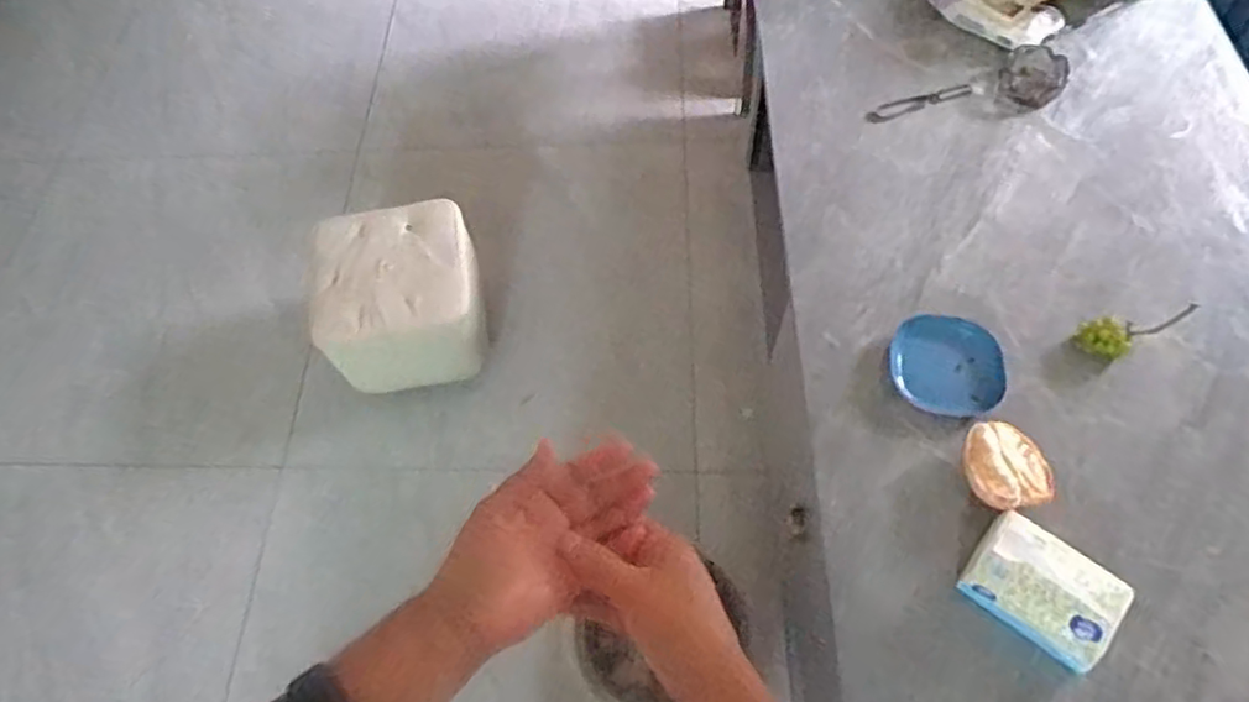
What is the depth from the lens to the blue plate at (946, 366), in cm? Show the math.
Opposite edges: (887, 367), (1005, 367)
Actual span across the line of sight ~ 14.6 cm
Apparent span = 1005 - 887 = 118 px
Focal length ~ 770 px
Distance from the camera = focal length * actual span / apparent span = 770 * 14.6 / 118 = 95.3 cm
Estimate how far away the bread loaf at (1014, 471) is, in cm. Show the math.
Opposite edges: (961, 469), (1052, 469)
Actual span across the line of sight ~ 10.1 cm
Apparent span = 1052 - 961 = 91 px
Distance from the camera = focal length * actual span / apparent span = 770 * 10.1 / 91 = 85.5 cm
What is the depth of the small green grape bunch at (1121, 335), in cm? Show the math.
Opposite edges: (1075, 347), (1200, 306)
Actual span across the line of sight ~ 16.0 cm
Apparent span = sqrt((1200 - 1075)**2 + (347 - 306)**2) = 132 px
Distance from the camera = focal length * actual span / apparent span = 770 * 16.0 / 132 = 93.3 cm
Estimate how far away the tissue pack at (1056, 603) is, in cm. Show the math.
Opposite edges: (978, 544), (1114, 636)
Actual span across the line of sight ~ 16.7 cm
Apparent span = sqrt((1114 - 978)**2 + (636 - 544)**2) = 164 px
Distance from the camera = focal length * actual span / apparent span = 770 * 16.7 / 164 = 78.4 cm
